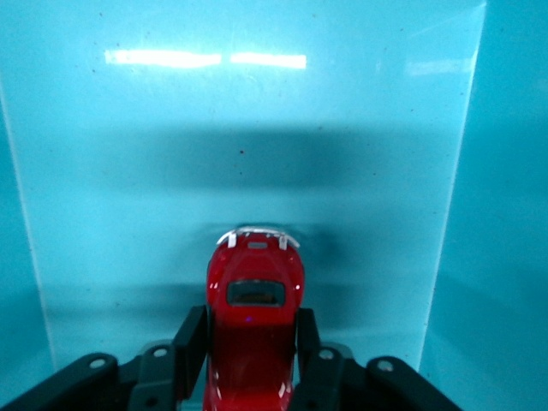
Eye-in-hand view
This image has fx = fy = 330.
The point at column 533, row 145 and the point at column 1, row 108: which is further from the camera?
My answer is the point at column 1, row 108.

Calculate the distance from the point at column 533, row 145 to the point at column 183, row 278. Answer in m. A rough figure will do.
~0.17 metres

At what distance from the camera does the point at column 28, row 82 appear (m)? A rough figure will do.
Roughly 0.15 metres from the viewpoint.

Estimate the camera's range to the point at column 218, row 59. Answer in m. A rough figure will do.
0.15 metres from the camera.

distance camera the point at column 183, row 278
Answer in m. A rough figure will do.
The depth is 0.18 metres.

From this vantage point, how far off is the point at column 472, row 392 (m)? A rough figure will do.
Roughly 0.16 metres from the viewpoint.

